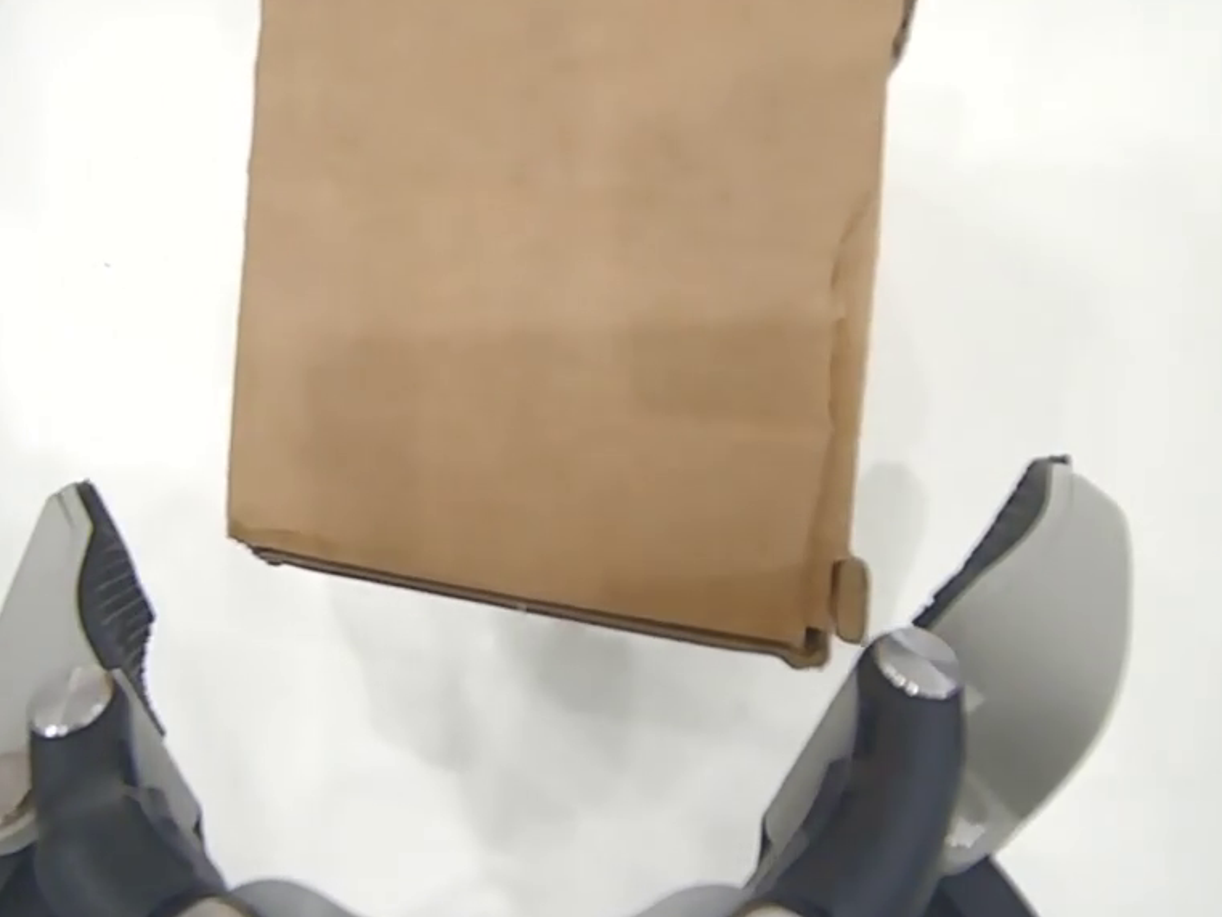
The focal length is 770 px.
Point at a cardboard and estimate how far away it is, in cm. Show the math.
Pixel: (562, 217)
Edges: (245, 256), (869, 307)
Span in pixels = √((869 − 245)² + (307 − 256)²) = 626 px
Real span ≈ 8.1 cm
Depth = focal length × real span ÷ span in pixels = 770 × 8.1 ÷ 626 = 10.0 cm
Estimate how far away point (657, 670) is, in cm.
17.9
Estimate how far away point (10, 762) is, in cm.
7.9
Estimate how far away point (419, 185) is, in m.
0.094
